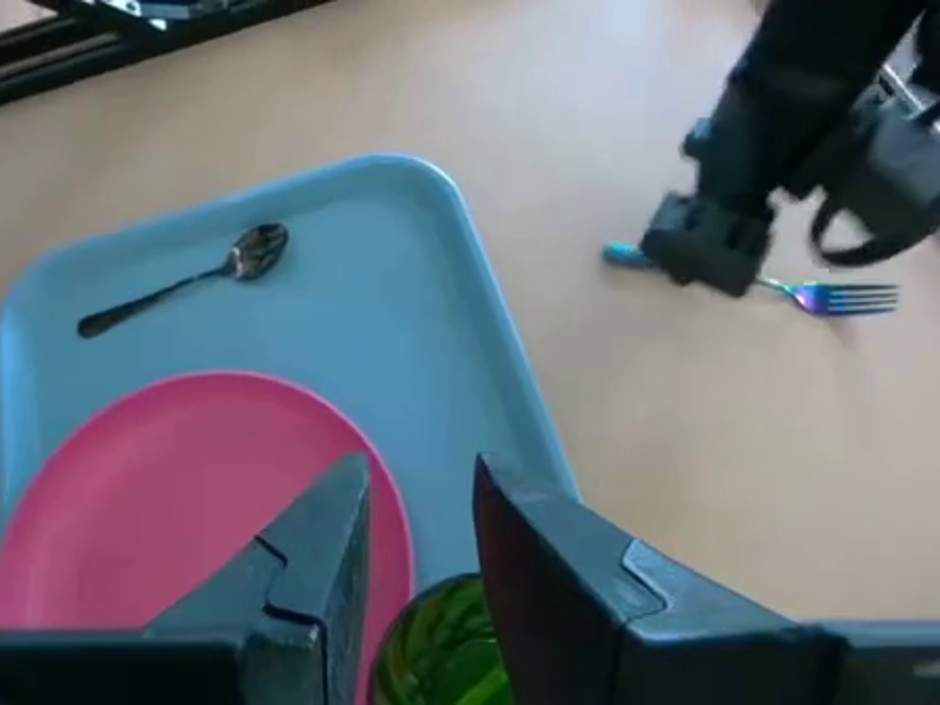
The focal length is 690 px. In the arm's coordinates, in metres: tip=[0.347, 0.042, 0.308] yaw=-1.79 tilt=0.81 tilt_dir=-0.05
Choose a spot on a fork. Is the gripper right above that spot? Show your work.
Fork: at (829, 301)
Going straight down, the gripper lands at: (488, 639)
Gap right in the image: about 0.236 m
Gap up in the image: about 0.204 m
Image right, in the arm's axes = (cos(yaw), sin(yaw)) = (cos(-1.79), sin(-1.79)) = (-0.217, -0.976)
Image up, in the arm's axes = (-sin(yaw), cos(yaw)) = (0.976, -0.217)
Move = gap right * image right + gap up * image up = 0.236 * (-0.217, -0.976) + 0.204 * (0.976, -0.217) = (0.148, -0.275) m
Target = tip + move = (0.347, 0.042) + (0.148, -0.275) = (0.495, -0.233) m
Distance to move = sqrt(0.148^2 + (-0.275)^2) = 0.312 m
Lined up (within 0.02 m)? 0.312 >= 0.02, so no
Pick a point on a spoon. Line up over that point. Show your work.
Spoon: at (257, 250)
Going straight down, the gripper lands at: (488, 639)
Gap right in the image: about -0.149 m
Gap up in the image: about 0.269 m
Image right, in the arm's axes = (cos(yaw), sin(yaw)) = (cos(-1.79), sin(-1.79)) = (-0.217, -0.976)
Image up, in the arm's axes = (-sin(yaw), cos(yaw)) = (0.976, -0.217)
Move = gap right * image right + gap up * image up = -0.149 * (-0.217, -0.976) + 0.269 * (0.976, -0.217) = (0.295, 0.087) m
Target = tip + move = (0.347, 0.042) + (0.295, 0.087) = (0.642, 0.129) m
Distance to move = sqrt(0.295^2 + 0.087^2) = 0.308 m
Lined up already (within 0.02 m)? 0.308 >= 0.02, so no
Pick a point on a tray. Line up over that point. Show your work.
Tray: at (372, 322)
Going straight down, the gripper lands at: (488, 639)
Gap right in the image: about -0.065 m
Gap up in the image: about 0.207 m
Image right, in the arm's axes = (cos(yaw), sin(yaw)) = (cos(-1.79), sin(-1.79)) = (-0.217, -0.976)
Image up, in the arm's axes = (-sin(yaw), cos(yaw)) = (0.976, -0.217)
Move = gap right * image right + gap up * image up = -0.065 * (-0.217, -0.976) + 0.207 * (0.976, -0.217) = (0.216, 0.019) m
Target = tip + move = (0.347, 0.042) + (0.216, 0.019) = (0.563, 0.061) m
Distance to move = sqrt(0.216^2 + 0.019^2) = 0.217 m
Lined up already (within 0.02 m)? 0.217 >= 0.02, so no
